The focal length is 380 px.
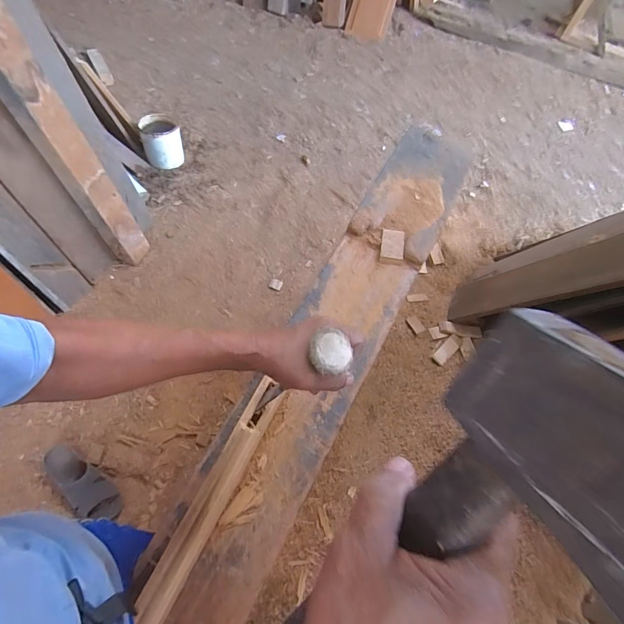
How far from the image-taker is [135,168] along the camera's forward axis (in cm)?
180.6

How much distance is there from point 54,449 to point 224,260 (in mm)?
889

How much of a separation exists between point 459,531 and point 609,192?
2420mm

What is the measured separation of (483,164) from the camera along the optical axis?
201.8cm

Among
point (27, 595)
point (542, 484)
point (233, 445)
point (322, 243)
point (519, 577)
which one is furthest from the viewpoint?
point (322, 243)

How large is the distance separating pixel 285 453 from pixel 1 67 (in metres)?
1.139

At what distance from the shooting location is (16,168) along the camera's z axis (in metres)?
1.087

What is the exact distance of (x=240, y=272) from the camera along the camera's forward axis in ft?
5.233

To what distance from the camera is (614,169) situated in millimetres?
2020

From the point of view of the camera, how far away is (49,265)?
4.232 ft

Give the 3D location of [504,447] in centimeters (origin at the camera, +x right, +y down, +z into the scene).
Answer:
(8.0, 5.6, 15.8)

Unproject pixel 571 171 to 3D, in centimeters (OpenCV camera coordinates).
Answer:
(137.5, -74.4, 201.6)

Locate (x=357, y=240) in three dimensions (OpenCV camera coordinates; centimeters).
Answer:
(10.1, -15.7, 83.6)

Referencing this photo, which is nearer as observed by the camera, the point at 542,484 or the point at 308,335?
the point at 542,484

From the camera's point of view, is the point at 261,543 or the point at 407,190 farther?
the point at 407,190

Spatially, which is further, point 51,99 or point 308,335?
point 51,99

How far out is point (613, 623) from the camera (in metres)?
0.704

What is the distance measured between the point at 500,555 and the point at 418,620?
48 millimetres

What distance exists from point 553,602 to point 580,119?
2.508m

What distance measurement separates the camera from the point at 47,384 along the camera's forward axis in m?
0.357

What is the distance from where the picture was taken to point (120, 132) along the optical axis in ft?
5.867

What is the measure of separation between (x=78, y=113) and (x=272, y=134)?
1058 millimetres

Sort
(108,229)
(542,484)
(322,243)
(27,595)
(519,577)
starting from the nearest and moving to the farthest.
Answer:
(542,484), (27,595), (519,577), (108,229), (322,243)
